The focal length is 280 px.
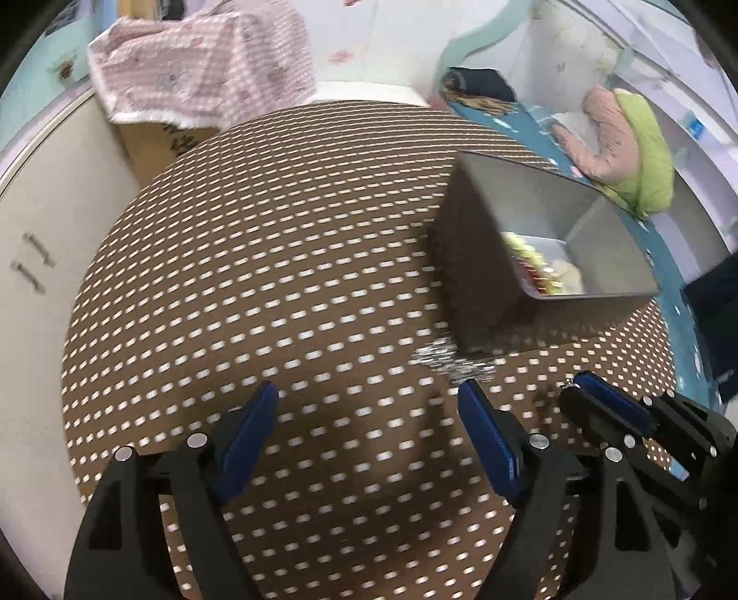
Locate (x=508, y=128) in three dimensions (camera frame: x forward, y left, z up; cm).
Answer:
(98.7, -62.5, 81.9)

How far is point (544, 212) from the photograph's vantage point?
0.590 ft

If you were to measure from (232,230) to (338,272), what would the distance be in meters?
0.08

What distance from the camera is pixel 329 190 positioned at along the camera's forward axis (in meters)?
0.20

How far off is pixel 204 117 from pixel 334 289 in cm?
69.8

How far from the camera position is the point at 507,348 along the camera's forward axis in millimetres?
144

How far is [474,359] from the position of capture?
14.9 cm

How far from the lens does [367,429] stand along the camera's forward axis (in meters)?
0.13

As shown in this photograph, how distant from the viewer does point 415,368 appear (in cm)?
14.6

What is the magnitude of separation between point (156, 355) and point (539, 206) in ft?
0.89

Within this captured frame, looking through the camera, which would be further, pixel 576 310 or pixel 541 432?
pixel 541 432

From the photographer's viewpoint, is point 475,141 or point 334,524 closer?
point 334,524

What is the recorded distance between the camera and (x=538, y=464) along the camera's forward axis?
0.204 ft

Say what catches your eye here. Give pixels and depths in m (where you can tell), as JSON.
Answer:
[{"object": "pink checked cloth", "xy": [203, 74]}, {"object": "silver chain", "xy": [452, 363]}, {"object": "cream cabinet", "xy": [32, 259]}, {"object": "brown polka-dot round table", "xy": [277, 259], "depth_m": 0.166}]

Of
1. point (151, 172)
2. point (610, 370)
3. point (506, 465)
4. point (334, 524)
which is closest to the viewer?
point (506, 465)

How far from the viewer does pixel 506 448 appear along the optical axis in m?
0.07

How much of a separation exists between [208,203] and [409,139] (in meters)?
0.20

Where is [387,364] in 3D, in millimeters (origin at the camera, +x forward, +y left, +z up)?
(145, -9, -28)
